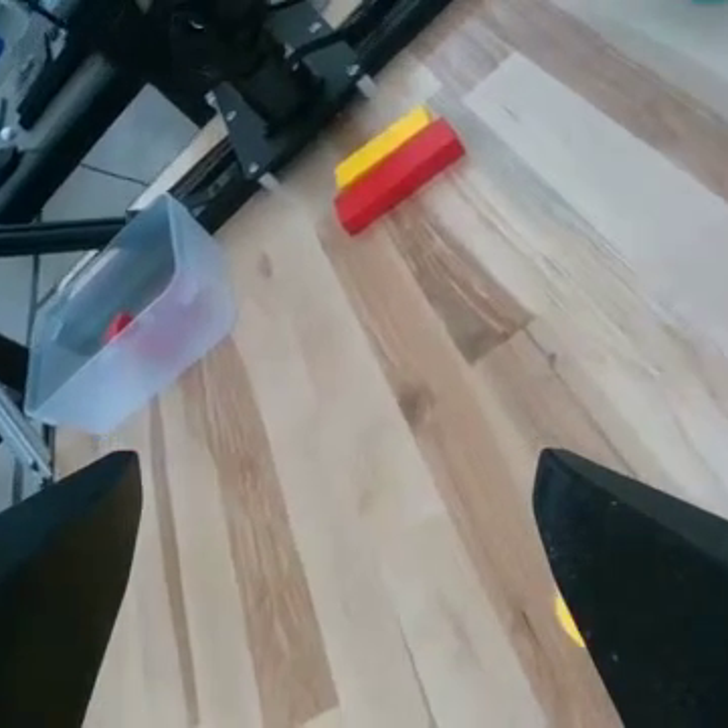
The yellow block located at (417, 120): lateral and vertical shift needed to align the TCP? 0.082 meters right, 0.056 meters up.
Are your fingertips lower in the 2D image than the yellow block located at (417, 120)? Yes.
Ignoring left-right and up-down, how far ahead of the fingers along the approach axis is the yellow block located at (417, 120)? Around 0.372 meters.
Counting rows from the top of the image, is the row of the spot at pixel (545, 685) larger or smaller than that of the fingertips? Larger.
